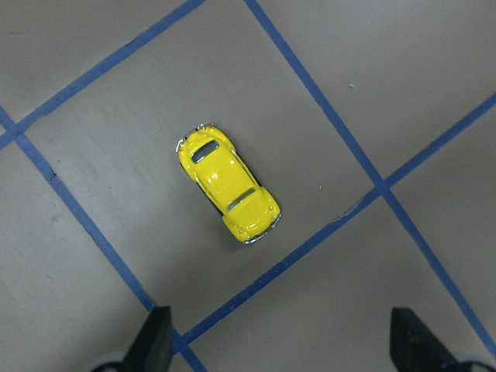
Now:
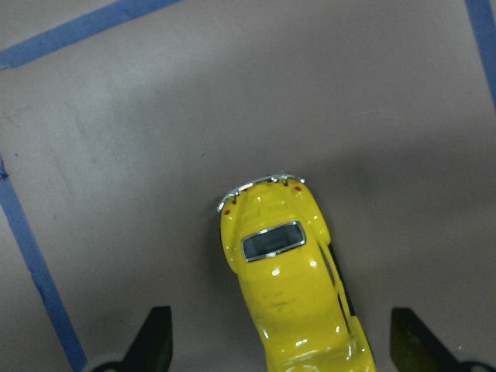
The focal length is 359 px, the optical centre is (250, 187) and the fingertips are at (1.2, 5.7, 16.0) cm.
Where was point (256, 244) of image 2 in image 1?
[197, 156]
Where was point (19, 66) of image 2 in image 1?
[49, 113]
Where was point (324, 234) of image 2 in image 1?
[228, 142]
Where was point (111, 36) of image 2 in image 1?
[95, 84]
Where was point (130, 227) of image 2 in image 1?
[132, 180]
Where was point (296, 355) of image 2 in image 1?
[232, 198]
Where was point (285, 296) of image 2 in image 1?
[217, 170]
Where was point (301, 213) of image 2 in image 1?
[215, 136]
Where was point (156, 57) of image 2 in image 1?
[122, 88]
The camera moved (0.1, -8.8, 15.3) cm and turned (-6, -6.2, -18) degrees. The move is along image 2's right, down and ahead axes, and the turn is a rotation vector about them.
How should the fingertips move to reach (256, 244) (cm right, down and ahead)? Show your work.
Same point in image 1: (197, 156)
Lens distortion: small
With the camera's turn undone = (197, 156) rotated by (6, 6.2, 18) degrees = (253, 110)
Shift in y = 110 − 244 = -134 px
Pixels from centre = 110 − 187 = -77 px
Depth = (focal length × move down − pixels from centre × move ahead) ÷ shift = (359 × (-8.8) − (-77) × 15.3) ÷ (-134) = (-3159.2 − (-1178.1)) ÷ (-134) = -1981.1 ÷ (-134) = 14.8 cm
Right of the camera = (x − centre x) × depth ÷ focal length = (256 − 250) × 14.8 ÷ 359 = 0.2 cm
Down from the camera = (y − centre y) × depth ÷ focal length = (244 − 187) × 14.8 ÷ 359 = 2.3 cm
From the fingertips = (right, down, depth) − fingertips = (0.2, 2.3, 14.8) − (1.2, 5.7, 16.0) = (-1.0, -3.4, -1.2) cm
Between the fingers? no
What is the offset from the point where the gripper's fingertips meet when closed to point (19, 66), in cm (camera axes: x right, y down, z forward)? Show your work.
Same point in image 1: (49, 113)
Lens distortion: small
With the camera's turn undone = (49, 113) rotated by (6, 6.2, 18) degrees = (128, 26)
Shift in x = 128 − 19 = 109 px
Pixels from centre = 128 − 250 = -122 px
Depth = (focal length × move right − pixels from centre × move ahead) ÷ shift = (359 × 0.1 − (-122) × 15.3) ÷ 109 = (35.9 − (-1866.6)) ÷ 109 = 1902.5 ÷ 109 = 17.5 cm
Right of the camera = (x − centre x) × depth ÷ focal length = (19 − 250) × 17.5 ÷ 359 = -11.3 cm
Down from the camera = (y − centre y) × depth ÷ focal length = (66 − 187) × 17.5 ÷ 359 = -5.9 cm
From the fingertips = (right, down, depth) − fingertips = (-11.3, -5.9, 17.5) − (1.2, 5.7, 16.0) = (-12.5, -11.6, 1.5) cm
Between the fingers? no
